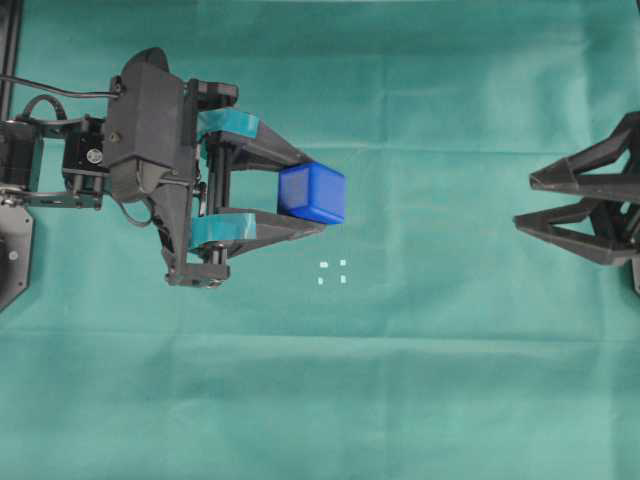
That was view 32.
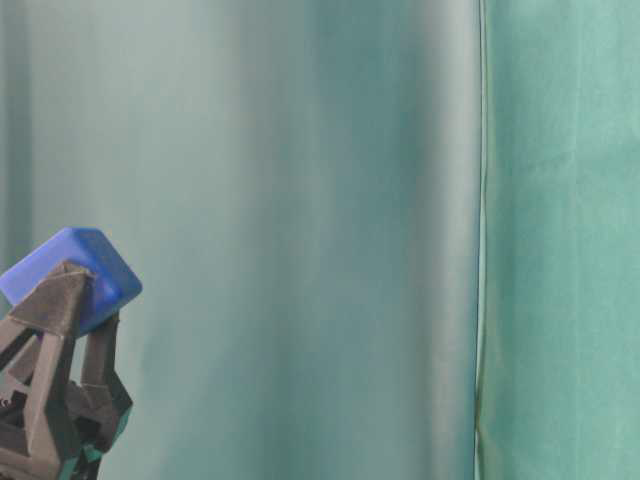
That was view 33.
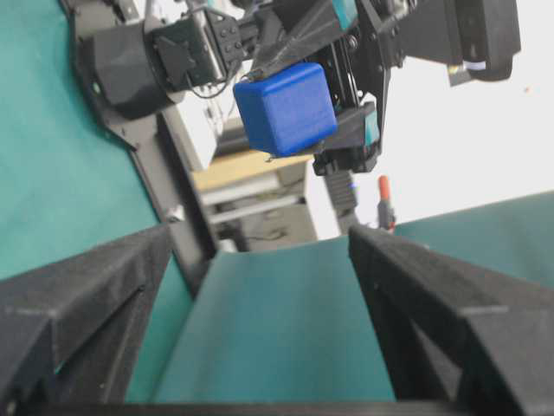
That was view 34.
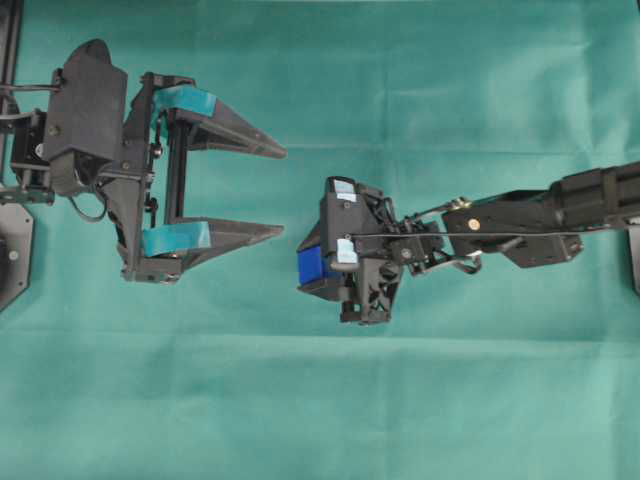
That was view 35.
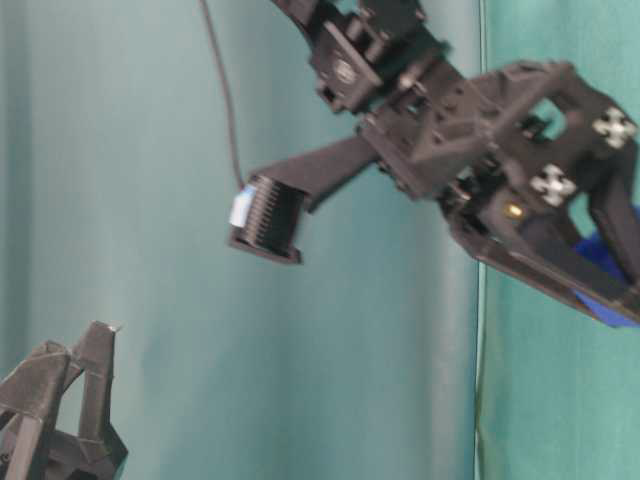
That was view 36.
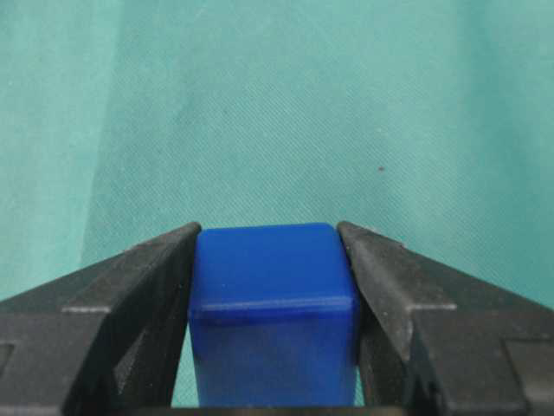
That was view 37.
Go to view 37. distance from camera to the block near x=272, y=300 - 0.12 m.
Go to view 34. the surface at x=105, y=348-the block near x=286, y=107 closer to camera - The surface at x=105, y=348.
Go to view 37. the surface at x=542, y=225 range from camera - 0.22 m.
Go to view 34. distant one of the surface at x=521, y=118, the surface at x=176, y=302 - The surface at x=521, y=118.
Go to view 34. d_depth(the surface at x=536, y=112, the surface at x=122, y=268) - 2.44 m.
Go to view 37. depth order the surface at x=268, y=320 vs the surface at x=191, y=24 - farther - The surface at x=191, y=24.
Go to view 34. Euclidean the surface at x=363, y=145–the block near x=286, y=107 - 0.08 m.
